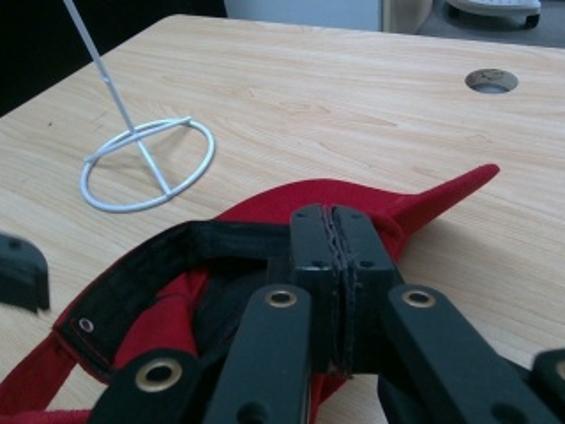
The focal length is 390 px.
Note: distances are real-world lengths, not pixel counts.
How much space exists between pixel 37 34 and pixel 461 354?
141.3 cm

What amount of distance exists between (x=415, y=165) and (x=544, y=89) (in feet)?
0.550

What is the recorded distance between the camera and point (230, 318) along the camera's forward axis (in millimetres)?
233

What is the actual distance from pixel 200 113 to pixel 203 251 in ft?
0.758

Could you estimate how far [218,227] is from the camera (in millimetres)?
255

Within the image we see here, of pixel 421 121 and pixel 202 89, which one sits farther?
pixel 202 89

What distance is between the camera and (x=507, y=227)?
0.872ft

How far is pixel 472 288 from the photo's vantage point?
0.240 meters

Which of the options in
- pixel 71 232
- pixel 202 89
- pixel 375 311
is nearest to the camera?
pixel 375 311

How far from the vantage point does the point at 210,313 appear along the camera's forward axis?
237mm

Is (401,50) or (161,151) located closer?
(161,151)

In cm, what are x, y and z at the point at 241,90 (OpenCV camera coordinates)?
(-4.9, -14.4, 45.7)

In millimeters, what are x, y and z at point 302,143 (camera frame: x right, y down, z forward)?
(20, -65, 369)

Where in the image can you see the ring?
(149, 163)

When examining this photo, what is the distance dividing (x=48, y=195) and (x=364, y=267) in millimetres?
390

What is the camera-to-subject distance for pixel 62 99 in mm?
524

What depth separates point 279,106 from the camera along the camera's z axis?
0.419 metres

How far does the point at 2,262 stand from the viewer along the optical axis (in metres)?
0.108
